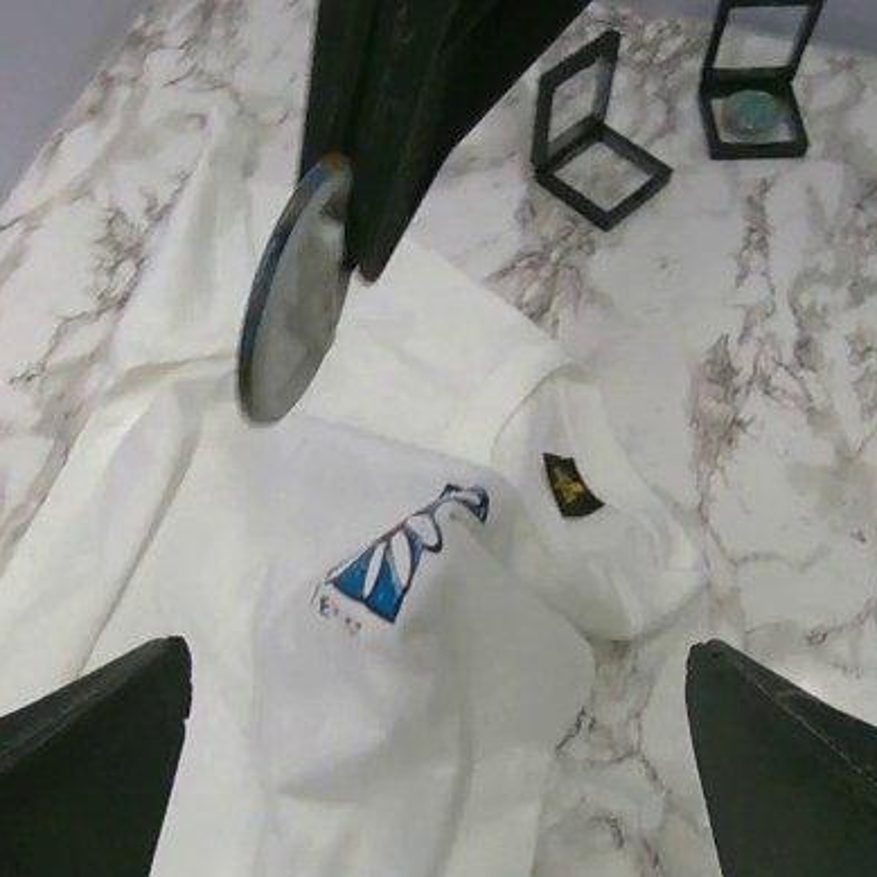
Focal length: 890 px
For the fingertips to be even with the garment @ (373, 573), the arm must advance 5.1 inches.
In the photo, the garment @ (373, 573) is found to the left of the gripper.
